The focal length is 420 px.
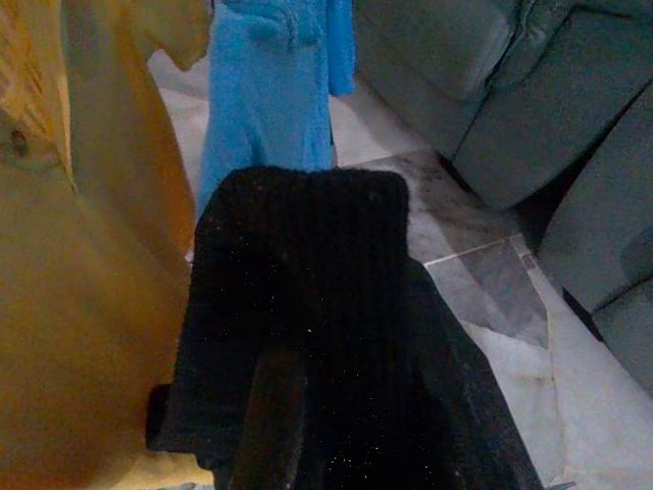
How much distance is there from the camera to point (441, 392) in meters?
0.061

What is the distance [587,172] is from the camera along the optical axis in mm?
728

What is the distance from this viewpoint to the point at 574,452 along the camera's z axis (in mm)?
728

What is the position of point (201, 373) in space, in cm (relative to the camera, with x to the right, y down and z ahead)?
(-2.6, 2.6, 8.3)

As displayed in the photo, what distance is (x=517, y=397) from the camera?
0.767 m

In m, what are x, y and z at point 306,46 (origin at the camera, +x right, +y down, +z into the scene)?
(-0.007, -0.059, 0.123)

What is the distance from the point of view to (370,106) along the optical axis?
1.056 meters

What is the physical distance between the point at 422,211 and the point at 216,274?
2.873 ft

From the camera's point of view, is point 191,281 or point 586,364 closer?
point 191,281

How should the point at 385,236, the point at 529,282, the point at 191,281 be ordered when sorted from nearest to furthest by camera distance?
1. the point at 385,236
2. the point at 191,281
3. the point at 529,282

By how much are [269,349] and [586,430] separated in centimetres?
88.3

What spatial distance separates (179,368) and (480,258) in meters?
0.864

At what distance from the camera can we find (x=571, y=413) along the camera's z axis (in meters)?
0.756

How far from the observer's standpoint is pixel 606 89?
2.066ft

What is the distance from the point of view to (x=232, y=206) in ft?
0.220

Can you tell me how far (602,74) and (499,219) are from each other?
36.6cm

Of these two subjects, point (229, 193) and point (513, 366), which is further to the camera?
point (513, 366)

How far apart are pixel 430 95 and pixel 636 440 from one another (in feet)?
2.541

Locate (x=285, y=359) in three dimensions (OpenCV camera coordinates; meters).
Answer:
(-0.007, 0.018, 0.065)

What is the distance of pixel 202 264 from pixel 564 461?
859 mm

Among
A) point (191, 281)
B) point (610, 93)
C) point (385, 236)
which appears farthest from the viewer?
point (610, 93)

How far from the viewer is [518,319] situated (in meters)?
0.824

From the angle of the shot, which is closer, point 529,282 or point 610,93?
point 610,93
